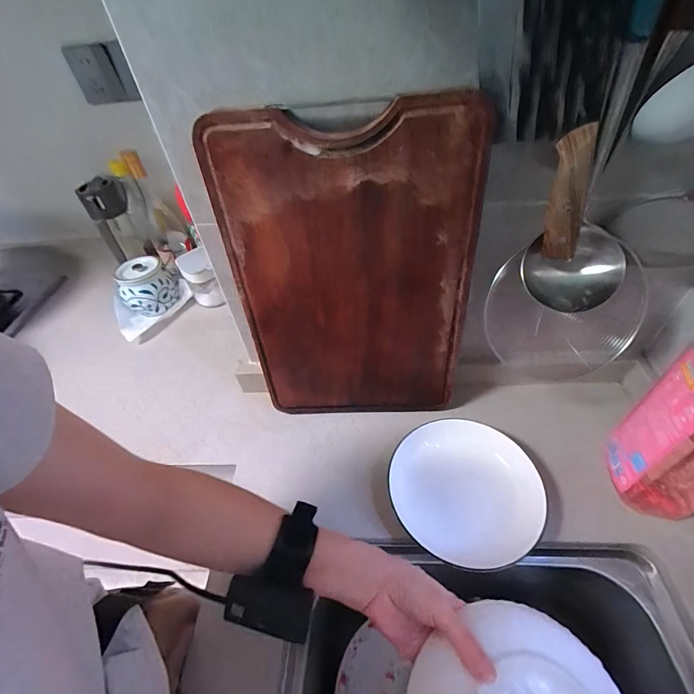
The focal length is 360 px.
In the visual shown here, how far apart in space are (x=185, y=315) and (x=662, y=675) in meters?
0.861

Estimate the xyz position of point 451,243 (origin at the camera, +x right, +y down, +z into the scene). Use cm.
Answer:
(10.8, -10.7, 37.7)

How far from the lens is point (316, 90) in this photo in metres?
0.334

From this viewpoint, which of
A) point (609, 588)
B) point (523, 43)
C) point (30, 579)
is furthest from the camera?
point (609, 588)

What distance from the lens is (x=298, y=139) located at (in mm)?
318

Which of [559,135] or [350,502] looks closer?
[559,135]

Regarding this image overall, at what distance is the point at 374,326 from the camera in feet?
1.453

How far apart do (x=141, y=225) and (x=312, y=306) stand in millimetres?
622

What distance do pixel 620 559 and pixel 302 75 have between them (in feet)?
2.004

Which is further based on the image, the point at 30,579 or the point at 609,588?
the point at 609,588

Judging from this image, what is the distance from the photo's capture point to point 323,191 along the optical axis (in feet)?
1.121

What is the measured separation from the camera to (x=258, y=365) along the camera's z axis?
1.903 ft

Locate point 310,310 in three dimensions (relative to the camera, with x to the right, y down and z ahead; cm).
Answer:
(-4.3, -4.4, 43.3)

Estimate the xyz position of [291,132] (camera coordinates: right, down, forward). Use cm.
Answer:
(-4.8, -18.6, 31.6)

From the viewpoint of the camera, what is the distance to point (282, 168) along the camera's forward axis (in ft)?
1.087

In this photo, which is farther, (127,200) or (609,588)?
(127,200)

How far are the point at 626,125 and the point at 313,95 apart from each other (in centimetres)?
28.0

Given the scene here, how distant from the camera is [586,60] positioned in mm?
273

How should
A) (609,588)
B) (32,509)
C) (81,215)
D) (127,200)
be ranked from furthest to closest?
(81,215), (127,200), (609,588), (32,509)

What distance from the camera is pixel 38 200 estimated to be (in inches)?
33.98

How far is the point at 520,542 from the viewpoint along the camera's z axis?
389 millimetres

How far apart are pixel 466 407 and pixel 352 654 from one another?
366 mm

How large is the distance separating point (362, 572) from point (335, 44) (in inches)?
17.20
